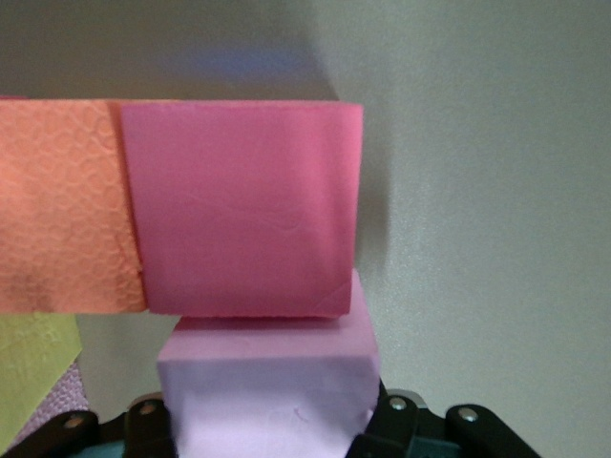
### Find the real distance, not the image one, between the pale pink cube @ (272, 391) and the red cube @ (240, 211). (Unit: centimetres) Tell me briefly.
roughly 5.4 centimetres

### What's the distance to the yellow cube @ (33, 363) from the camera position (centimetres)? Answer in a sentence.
I'd say 14.5 centimetres.

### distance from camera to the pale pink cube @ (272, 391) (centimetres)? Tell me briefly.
Estimated at 10.7 centimetres.

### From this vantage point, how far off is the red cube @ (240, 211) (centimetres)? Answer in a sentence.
It's about 9.7 centimetres away.

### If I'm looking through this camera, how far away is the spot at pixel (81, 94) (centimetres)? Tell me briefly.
Approximately 14.5 centimetres.

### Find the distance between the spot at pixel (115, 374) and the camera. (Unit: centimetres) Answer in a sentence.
The depth is 18.8 centimetres.

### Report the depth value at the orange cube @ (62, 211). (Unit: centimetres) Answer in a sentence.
It's 9.5 centimetres away.

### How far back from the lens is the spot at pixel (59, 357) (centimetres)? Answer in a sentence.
It's roughly 16.4 centimetres from the lens.

